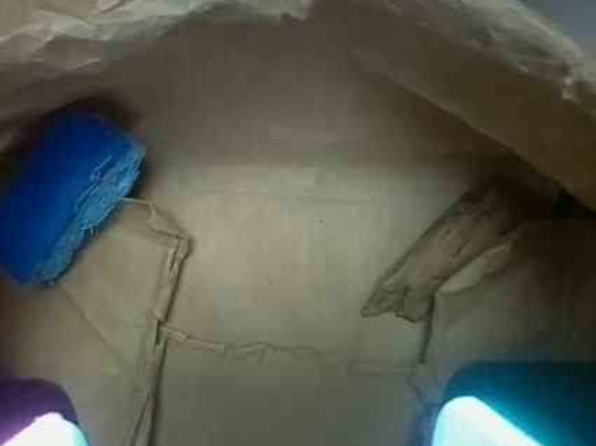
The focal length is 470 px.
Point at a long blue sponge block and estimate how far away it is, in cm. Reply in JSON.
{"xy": [62, 196], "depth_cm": 17.3}
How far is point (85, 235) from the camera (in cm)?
19.7
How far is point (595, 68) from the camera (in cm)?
9.0
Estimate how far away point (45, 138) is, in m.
0.175
